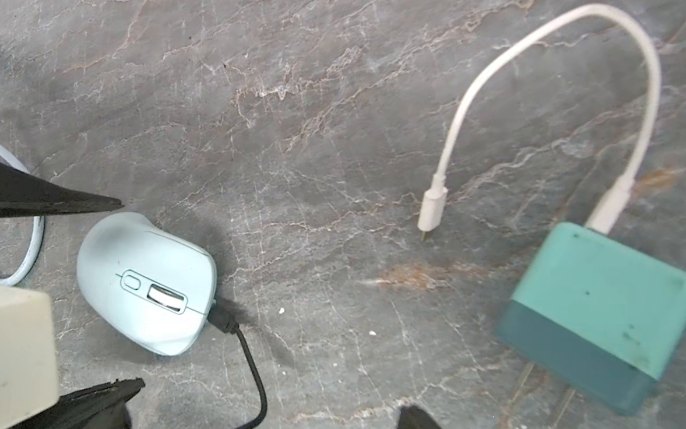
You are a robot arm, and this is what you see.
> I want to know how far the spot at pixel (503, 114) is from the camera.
I'd estimate 195 mm.
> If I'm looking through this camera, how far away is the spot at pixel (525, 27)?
About 201 mm from the camera.
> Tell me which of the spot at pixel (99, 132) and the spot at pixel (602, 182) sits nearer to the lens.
Going with the spot at pixel (602, 182).
